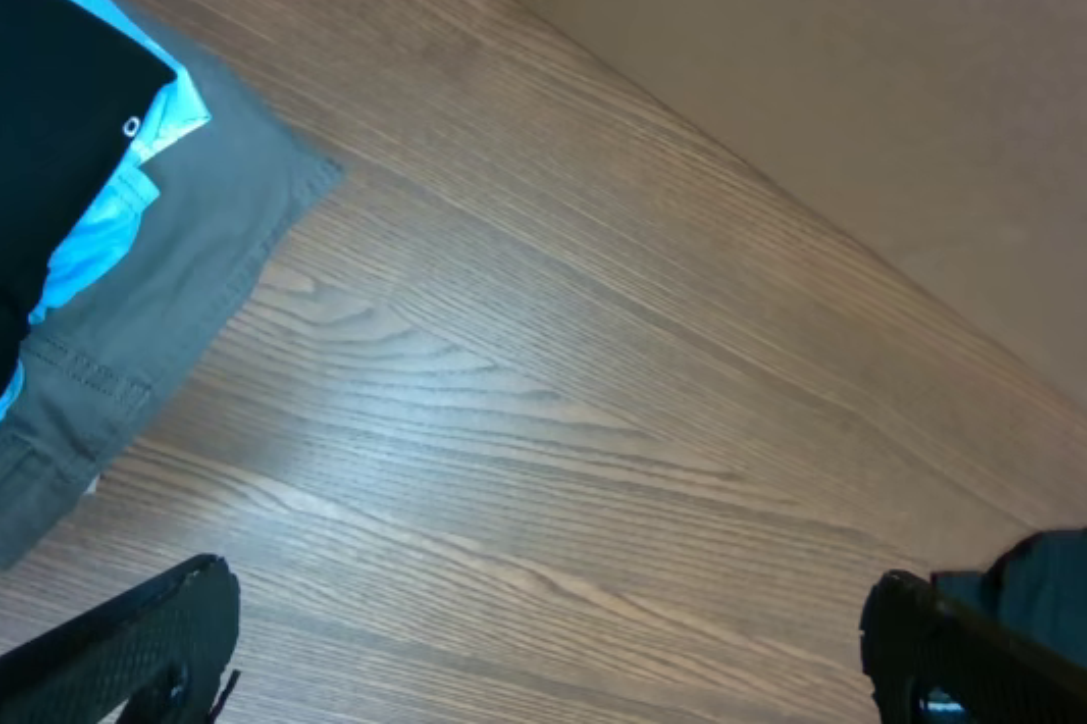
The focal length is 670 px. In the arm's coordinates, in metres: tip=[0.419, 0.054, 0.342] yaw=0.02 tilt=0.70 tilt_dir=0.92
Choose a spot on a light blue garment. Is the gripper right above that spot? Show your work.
Light blue garment: pixel (96, 243)
Going straight down, the gripper lands at: (288, 446)
Gap right in the image ≈ -0.095 m
Gap up in the image ≈ 0.101 m
Image right, in the arm's axes = (cos(yaw), sin(yaw)) = (cos(0.02), sin(0.02)) = (1.000, 0.020)
Image up, in the arm's axes = (-sin(yaw), cos(yaw)) = (-0.020, 1.000)
Move = gap right * image right + gap up * image up = -0.095 * (1.000, 0.020) + 0.101 * (-0.020, 1.000) = (-0.097, 0.099) m
Target = tip + move = (0.419, 0.054) + (-0.097, 0.099) = (0.322, 0.153) m
Distance to move = sqrt((-0.097)^2 + 0.099^2) = 0.139 m
Lined up (within 0.02 m)? 0.139 >= 0.02, so no
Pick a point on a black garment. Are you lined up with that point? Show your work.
Black garment: pixel (29, 82)
Going straight down, the gripper lands at: (288, 446)
Gap right in the image ≈ -0.116 m
Gap up in the image ≈ 0.156 m
Image right, in the arm's axes = (cos(yaw), sin(yaw)) = (cos(0.02), sin(0.02)) = (1.000, 0.020)
Image up, in the arm's axes = (-sin(yaw), cos(yaw)) = (-0.020, 1.000)
Move = gap right * image right + gap up * image up = -0.116 * (1.000, 0.020) + 0.156 * (-0.020, 1.000) = (-0.119, 0.154) m
Target = tip + move = (0.419, 0.054) + (-0.119, 0.154) = (0.300, 0.208) m
Distance to move = sqrt((-0.119)^2 + 0.154^2) = 0.195 m
Lined up (within 0.02 m)? 0.195 >= 0.02, so no
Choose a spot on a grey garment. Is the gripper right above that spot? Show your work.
Grey garment: pixel (115, 347)
Going straight down, the gripper lands at: (288, 446)
Gap right in the image ≈ -0.087 m
Gap up in the image ≈ 0.053 m
Image right, in the arm's axes = (cos(yaw), sin(yaw)) = (cos(0.02), sin(0.02)) = (1.000, 0.020)
Image up, in the arm's axes = (-sin(yaw), cos(yaw)) = (-0.020, 1.000)
Move = gap right * image right + gap up * image up = -0.087 * (1.000, 0.020) + 0.053 * (-0.020, 1.000) = (-0.088, 0.051) m
Target = tip + move = (0.419, 0.054) + (-0.088, 0.051) = (0.331, 0.105) m
Distance to move = sqrt((-0.088)^2 + 0.051^2) = 0.102 m
Lined up (within 0.02 m)? 0.102 >= 0.02, so no
